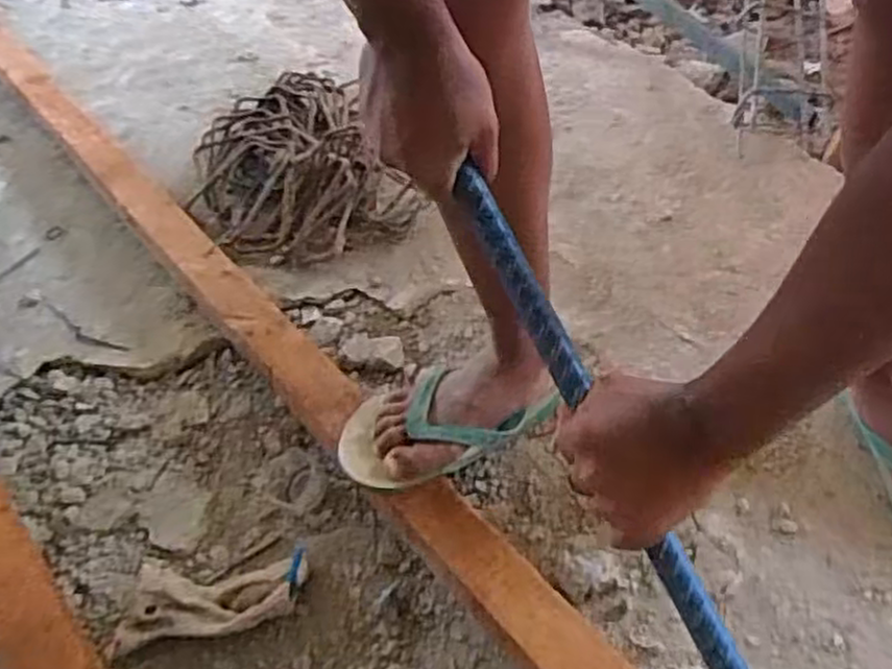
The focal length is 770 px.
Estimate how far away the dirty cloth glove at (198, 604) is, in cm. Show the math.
Opposite edges: (123, 616), (307, 580)
Physical size ≈ 17.4 cm
Size in the image = √((307 − 123)² + (616 − 580)²) = 187 px
Depth = focal length × physical size / size in the image = 770 × 17.4 / 187 = 71.6 cm
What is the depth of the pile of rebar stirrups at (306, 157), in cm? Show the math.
Opposite edges: (190, 212), (359, 110)
Physical size ≈ 28.6 cm
Size in the image = √((359 − 190)² + (212 − 110)²) = 197 px
Depth = focal length × physical size / size in the image = 770 × 28.6 / 197 = 111.8 cm
